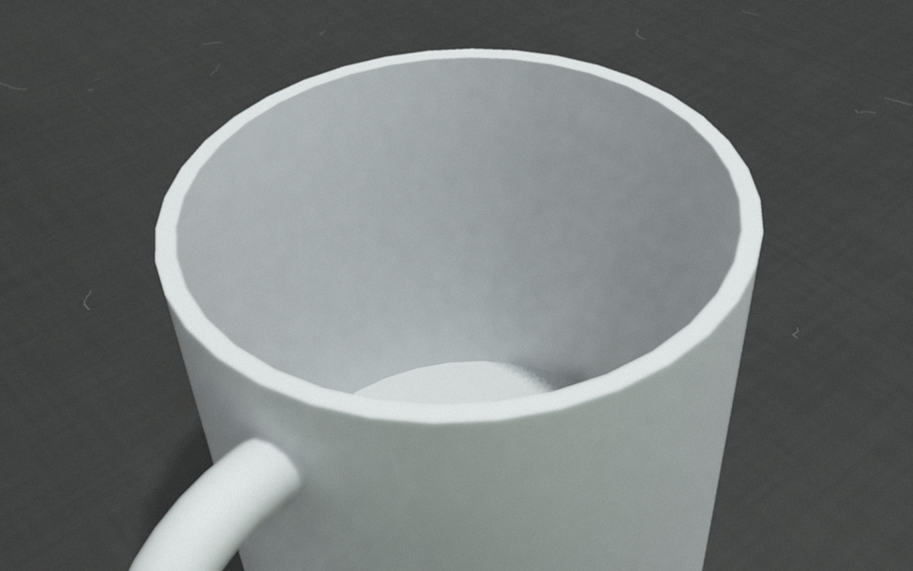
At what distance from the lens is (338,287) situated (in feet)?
0.74

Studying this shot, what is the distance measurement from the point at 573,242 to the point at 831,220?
0.10m

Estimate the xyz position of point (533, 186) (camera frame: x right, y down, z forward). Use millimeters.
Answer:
(15, -19, 217)

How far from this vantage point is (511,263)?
0.23 m

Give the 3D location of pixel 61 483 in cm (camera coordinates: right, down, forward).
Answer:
(-8.4, 4.2, 23.6)

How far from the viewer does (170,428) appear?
0.25 metres

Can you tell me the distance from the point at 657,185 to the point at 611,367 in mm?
53

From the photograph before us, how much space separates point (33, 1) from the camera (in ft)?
1.34

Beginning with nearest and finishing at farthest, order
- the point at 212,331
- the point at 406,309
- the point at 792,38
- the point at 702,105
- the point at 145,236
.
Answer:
the point at 212,331
the point at 406,309
the point at 145,236
the point at 702,105
the point at 792,38

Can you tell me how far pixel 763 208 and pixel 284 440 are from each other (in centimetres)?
18.8

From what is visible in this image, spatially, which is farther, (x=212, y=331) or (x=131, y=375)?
(x=131, y=375)

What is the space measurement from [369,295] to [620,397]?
10.2cm

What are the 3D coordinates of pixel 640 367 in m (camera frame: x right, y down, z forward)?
(0.023, 0.010, 0.141)

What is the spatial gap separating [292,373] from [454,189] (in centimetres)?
5.0

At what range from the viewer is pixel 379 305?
0.772 ft

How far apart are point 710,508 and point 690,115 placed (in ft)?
0.22

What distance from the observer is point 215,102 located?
34.9cm

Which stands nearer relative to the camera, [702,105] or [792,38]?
[702,105]

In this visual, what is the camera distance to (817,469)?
230 mm

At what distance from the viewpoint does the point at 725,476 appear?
0.755ft

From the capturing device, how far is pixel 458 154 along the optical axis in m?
0.21

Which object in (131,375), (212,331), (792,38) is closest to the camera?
(212,331)
